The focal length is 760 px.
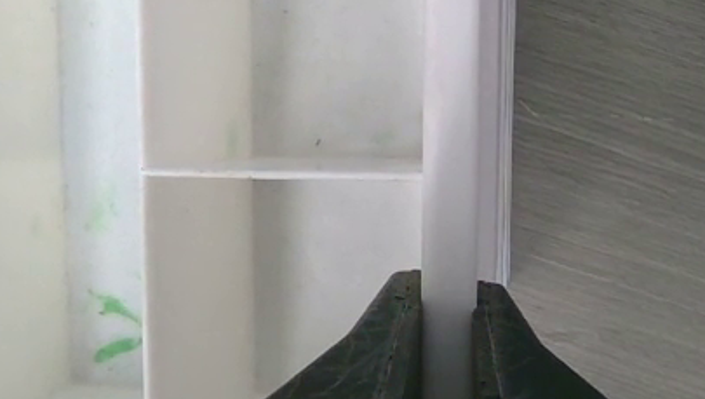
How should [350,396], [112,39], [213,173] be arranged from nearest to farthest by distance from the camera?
[350,396], [213,173], [112,39]

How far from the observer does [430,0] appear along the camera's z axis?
0.121 metres

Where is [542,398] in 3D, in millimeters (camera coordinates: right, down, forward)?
(22, 23, 84)

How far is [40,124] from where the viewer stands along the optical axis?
0.203 meters

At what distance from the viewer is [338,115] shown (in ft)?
0.609

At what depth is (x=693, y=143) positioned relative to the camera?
14.06 inches

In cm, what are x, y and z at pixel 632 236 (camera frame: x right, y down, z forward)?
(14.3, 1.9, 36.8)

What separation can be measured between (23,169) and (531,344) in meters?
0.146

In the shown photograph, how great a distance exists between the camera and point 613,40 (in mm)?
362

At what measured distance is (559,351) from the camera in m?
0.382

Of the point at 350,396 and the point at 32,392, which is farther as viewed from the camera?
the point at 32,392

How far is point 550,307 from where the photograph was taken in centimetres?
38.1

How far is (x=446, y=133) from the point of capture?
0.120 meters

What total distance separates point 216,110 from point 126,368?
0.074 m

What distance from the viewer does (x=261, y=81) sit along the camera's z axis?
0.626 feet

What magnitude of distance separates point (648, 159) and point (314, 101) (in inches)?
9.30

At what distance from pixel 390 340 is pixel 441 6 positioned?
53 mm

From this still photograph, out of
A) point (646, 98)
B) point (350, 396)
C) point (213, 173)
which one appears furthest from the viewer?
point (646, 98)

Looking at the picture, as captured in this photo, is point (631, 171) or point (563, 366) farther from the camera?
point (631, 171)

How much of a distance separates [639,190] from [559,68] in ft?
0.242

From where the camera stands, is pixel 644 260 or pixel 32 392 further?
pixel 644 260

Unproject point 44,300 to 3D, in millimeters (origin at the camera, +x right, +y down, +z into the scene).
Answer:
(-77, 26, 204)

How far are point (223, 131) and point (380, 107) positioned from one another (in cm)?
3.7
